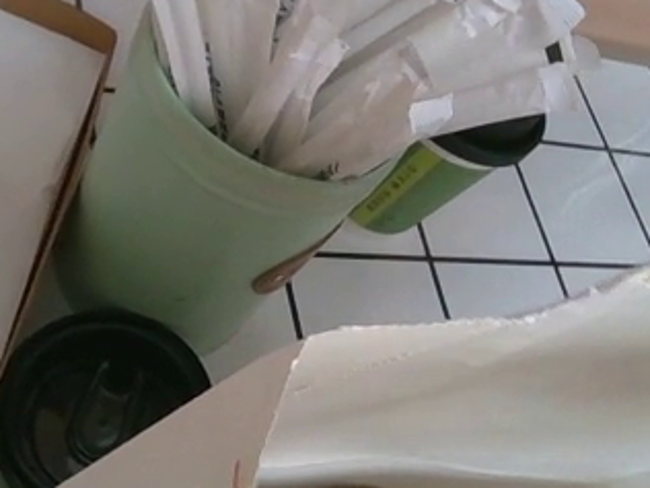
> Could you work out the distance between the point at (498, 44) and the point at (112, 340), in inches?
7.7 in.
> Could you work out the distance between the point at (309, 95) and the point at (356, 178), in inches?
1.7 in.
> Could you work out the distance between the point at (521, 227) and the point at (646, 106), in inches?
8.9 in.
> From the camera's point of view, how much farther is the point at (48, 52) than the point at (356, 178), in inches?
4.2 in.
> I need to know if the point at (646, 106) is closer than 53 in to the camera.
Yes.
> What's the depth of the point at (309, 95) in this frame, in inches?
9.5 in.
